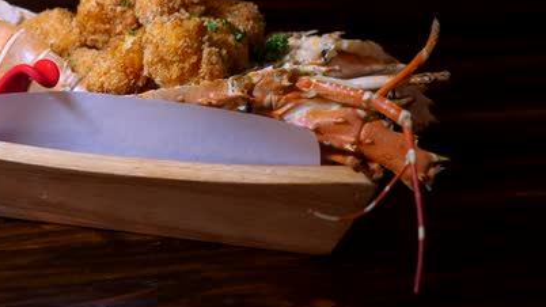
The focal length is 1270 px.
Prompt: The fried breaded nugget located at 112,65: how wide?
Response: around 0.040 metres

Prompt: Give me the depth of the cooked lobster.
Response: around 0.731 metres

